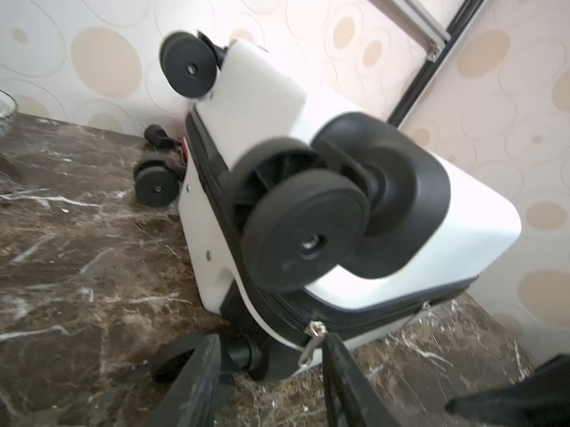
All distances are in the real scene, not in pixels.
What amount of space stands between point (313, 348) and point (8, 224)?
31.4 cm

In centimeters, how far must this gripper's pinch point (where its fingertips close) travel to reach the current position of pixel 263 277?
2.6

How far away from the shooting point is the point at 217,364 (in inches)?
3.53

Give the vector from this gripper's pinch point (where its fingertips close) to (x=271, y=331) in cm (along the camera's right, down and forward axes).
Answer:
(-0.3, 2.2, 6.1)

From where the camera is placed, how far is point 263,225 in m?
0.085

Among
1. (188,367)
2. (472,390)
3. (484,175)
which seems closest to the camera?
(188,367)

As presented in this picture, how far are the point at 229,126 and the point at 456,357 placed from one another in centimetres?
46.5

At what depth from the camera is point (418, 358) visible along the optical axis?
0.354m

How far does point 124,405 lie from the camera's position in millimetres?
172

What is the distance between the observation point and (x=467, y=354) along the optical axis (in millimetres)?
414

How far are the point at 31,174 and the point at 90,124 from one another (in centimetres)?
20.4

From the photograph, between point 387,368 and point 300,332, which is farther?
point 387,368

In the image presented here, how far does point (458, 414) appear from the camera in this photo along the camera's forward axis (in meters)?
0.155

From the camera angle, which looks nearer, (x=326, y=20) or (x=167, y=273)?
(x=167, y=273)

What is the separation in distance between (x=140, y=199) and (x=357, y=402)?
33.7 cm

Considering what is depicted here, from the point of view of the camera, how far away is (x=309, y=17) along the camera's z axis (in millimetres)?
514

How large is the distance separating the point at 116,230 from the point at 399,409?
38.3cm

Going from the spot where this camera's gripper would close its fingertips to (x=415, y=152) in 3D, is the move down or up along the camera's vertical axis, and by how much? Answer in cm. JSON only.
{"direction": "up", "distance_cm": 7.9}

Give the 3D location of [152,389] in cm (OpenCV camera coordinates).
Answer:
(-10.8, 13.3, 18.7)

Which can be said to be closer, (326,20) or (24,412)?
(24,412)

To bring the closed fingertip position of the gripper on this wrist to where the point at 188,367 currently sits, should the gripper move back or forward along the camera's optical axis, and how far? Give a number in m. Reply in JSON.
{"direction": "back", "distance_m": 0.021}

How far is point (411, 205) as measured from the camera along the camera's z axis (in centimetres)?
12.0

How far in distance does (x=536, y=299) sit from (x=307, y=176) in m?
0.735

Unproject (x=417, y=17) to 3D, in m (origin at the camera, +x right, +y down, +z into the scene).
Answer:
(0.317, -0.441, 0.597)

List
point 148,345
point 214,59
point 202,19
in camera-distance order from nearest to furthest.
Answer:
point 148,345, point 214,59, point 202,19

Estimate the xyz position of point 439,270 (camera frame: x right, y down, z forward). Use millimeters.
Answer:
(132, 46, 215)

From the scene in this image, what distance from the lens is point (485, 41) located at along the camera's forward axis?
64.6 centimetres
